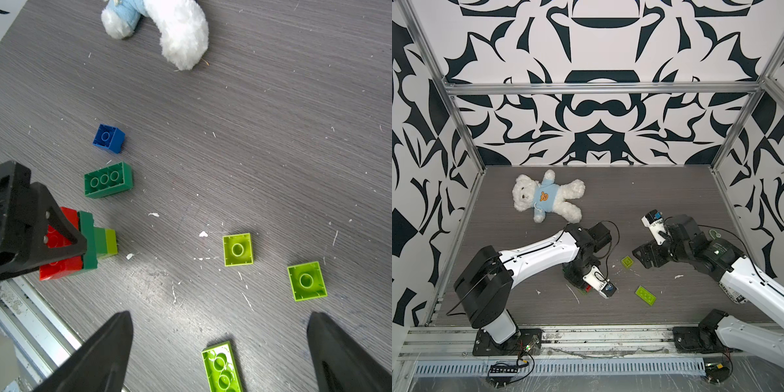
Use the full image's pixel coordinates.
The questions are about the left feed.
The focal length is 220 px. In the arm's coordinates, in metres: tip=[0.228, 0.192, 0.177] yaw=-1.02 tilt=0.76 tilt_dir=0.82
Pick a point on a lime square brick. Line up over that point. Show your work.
Lime square brick: pixel (238, 249)
Where the gripper would land: (261, 285)
Gap right in the picture ≈ -0.023 m
Gap up in the picture ≈ 0.037 m
Picture right, in the arm's axes = (cos(yaw), sin(yaw)) = (cos(-1.02), sin(-1.02)) = (0.523, -0.852)
Picture up, in the arm's axes = (-sin(yaw), cos(yaw)) = (0.852, 0.523)
Move = gap right · picture right + gap up · picture up = -0.023 · (0.523, -0.852) + 0.037 · (0.852, 0.523) = (0.019, 0.039) m
Goal = tip + move = (0.228, 0.192) + (0.019, 0.039) = (0.247, 0.231) m
Distance to move = √(0.019² + 0.039²) = 0.043 m
Lined up before moving (within 0.02 m)? 0.043 ≥ 0.02, so no
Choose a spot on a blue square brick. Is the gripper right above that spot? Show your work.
Blue square brick: pixel (109, 137)
Where the gripper would land: (261, 285)
Gap right in the picture ≈ -0.209 m
Gap up in the picture ≈ 0.186 m
Picture right, in the arm's axes = (cos(yaw), sin(yaw)) = (cos(-1.02), sin(-1.02)) = (0.523, -0.852)
Picture up, in the arm's axes = (-sin(yaw), cos(yaw)) = (0.852, 0.523)
Move = gap right · picture right + gap up · picture up = -0.209 · (0.523, -0.852) + 0.186 · (0.852, 0.523) = (0.049, 0.275) m
Goal = tip + move = (0.228, 0.192) + (0.049, 0.275) = (0.277, 0.467) m
Distance to move = √(0.049² + 0.275²) = 0.279 m
Lined up (within 0.02 m)? 0.279 ≥ 0.02, so no
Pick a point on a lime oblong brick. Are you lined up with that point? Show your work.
Lime oblong brick: pixel (222, 366)
Where the gripper would land: (261, 285)
Gap right in the picture ≈ -0.044 m
Gap up in the picture ≈ -0.077 m
Picture right, in the arm's axes = (cos(yaw), sin(yaw)) = (cos(-1.02), sin(-1.02)) = (0.523, -0.852)
Picture up, in the arm's axes = (-sin(yaw), cos(yaw)) = (0.852, 0.523)
Move = gap right · picture right + gap up · picture up = -0.044 · (0.523, -0.852) + (-0.077) · (0.852, 0.523) = (-0.089, -0.003) m
Goal = tip + move = (0.228, 0.192) + (-0.089, -0.003) = (0.139, 0.189) m
Distance to move = √((-0.089)² + (-0.003)²) = 0.089 m
Lined up (within 0.02 m)? 0.089 ≥ 0.02, so no
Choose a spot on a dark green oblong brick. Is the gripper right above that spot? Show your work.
Dark green oblong brick: pixel (108, 179)
Where the gripper would land: (261, 285)
Gap right in the picture ≈ -0.202 m
Gap up in the picture ≈ 0.126 m
Picture right, in the arm's axes = (cos(yaw), sin(yaw)) = (cos(-1.02), sin(-1.02)) = (0.523, -0.852)
Picture up, in the arm's axes = (-sin(yaw), cos(yaw)) = (0.852, 0.523)
Move = gap right · picture right + gap up · picture up = -0.202 · (0.523, -0.852) + 0.126 · (0.852, 0.523) = (0.002, 0.238) m
Goal = tip + move = (0.228, 0.192) + (0.002, 0.238) = (0.230, 0.430) m
Distance to move = √(0.002² + 0.238²) = 0.238 m
Lined up (within 0.02 m)? 0.238 ≥ 0.02, so no
